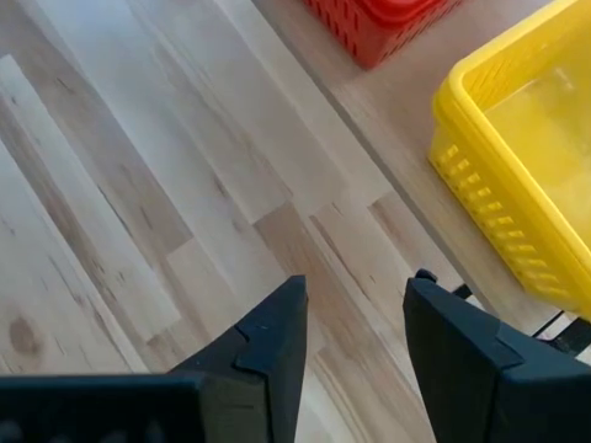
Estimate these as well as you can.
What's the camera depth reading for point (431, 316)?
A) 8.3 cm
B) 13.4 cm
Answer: A
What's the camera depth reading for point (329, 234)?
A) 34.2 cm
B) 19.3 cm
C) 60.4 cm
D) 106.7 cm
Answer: A
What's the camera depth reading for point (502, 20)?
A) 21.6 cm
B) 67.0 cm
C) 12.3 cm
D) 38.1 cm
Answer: A
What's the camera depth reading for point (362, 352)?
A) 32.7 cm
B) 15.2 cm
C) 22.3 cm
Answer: A
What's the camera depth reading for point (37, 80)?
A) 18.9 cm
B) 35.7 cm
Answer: B
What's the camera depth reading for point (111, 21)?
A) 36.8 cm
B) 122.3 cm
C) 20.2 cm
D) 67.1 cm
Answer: A
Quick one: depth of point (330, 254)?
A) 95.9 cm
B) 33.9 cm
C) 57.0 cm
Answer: B
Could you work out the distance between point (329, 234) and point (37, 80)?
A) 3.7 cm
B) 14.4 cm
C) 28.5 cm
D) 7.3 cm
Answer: C
